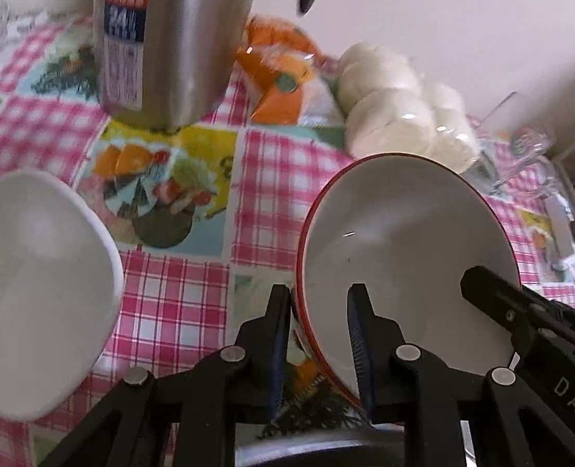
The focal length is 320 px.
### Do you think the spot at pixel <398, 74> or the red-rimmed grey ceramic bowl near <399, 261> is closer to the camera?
The red-rimmed grey ceramic bowl near <399, 261> is closer.

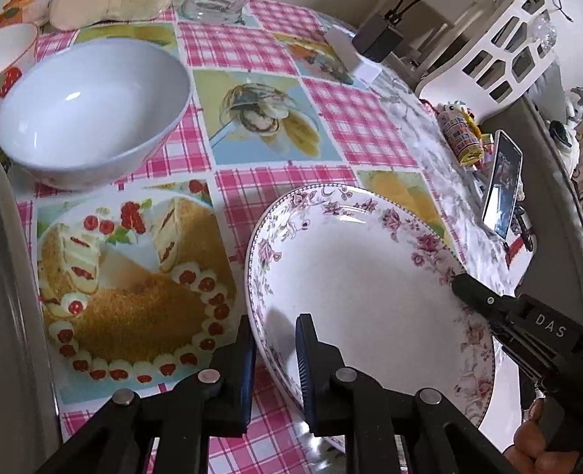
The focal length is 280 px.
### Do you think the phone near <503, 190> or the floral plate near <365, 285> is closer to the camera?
The floral plate is closer.

